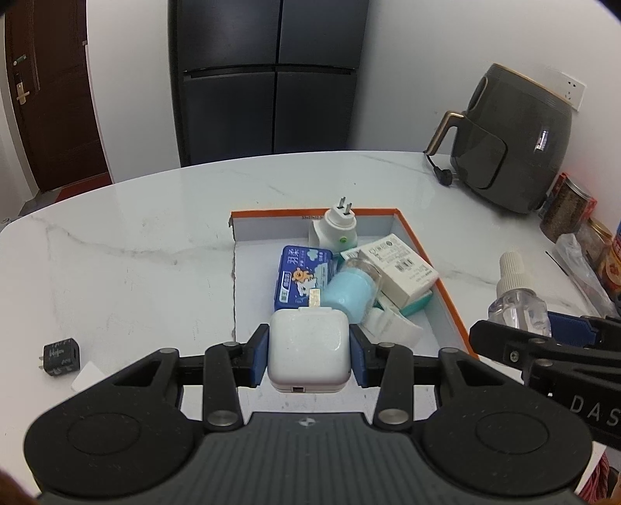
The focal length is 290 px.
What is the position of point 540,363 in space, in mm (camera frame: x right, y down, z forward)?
(84, 35, 77)

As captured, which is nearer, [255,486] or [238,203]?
[255,486]

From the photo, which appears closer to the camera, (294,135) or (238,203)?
(238,203)

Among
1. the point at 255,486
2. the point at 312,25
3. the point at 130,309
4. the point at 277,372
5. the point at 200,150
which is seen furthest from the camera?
the point at 200,150

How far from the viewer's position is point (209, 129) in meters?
1.136

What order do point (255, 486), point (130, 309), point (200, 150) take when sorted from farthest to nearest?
point (200, 150) > point (130, 309) > point (255, 486)

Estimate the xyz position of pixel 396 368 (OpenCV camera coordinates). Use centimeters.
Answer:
(2.8, 3.2, 8.6)

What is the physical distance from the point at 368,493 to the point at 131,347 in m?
0.305

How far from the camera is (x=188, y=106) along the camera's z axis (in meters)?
1.022

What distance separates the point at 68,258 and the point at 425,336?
51.2cm

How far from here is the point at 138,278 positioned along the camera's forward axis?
325 millimetres

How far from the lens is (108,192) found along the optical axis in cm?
44.9

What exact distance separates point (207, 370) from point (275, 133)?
136.6 cm

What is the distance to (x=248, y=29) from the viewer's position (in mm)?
867

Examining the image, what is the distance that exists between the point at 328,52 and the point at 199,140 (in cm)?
71.0

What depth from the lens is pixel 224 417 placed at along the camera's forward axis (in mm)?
61

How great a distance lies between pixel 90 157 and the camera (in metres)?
1.623

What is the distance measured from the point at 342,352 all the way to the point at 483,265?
1.237 ft

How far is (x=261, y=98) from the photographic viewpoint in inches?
43.93

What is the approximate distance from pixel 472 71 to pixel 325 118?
776 mm

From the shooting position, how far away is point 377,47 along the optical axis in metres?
1.025

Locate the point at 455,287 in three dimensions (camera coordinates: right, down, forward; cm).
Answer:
(20.2, 2.8, 36.7)
